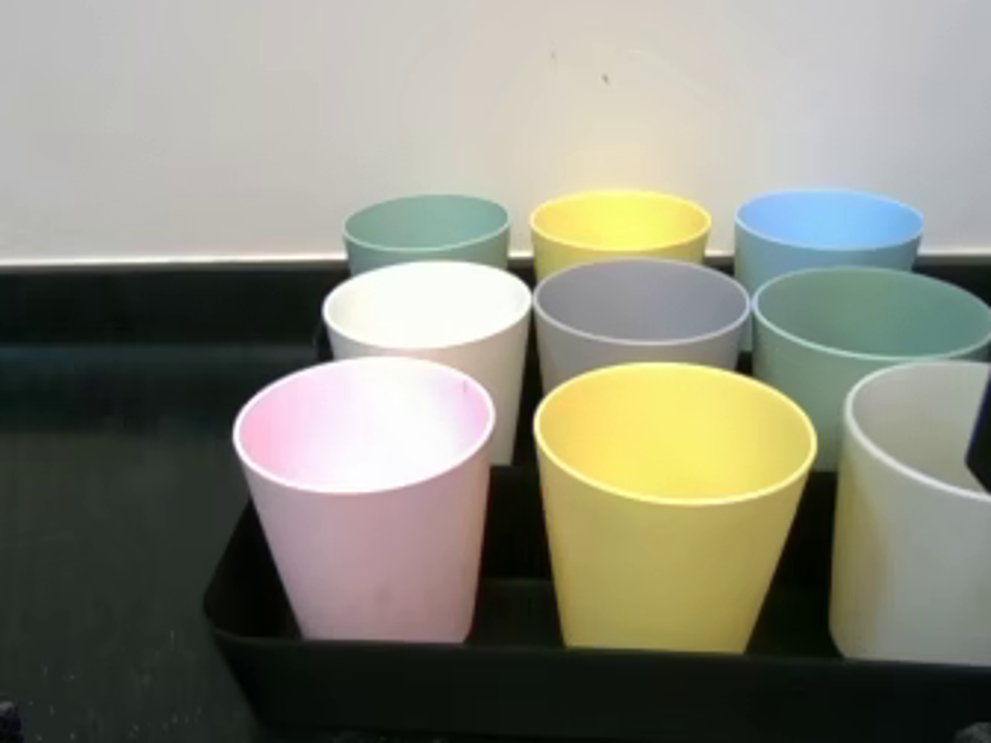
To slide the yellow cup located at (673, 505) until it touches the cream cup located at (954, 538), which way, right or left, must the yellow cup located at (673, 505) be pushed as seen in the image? right
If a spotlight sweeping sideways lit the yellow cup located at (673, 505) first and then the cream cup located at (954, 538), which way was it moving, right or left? right
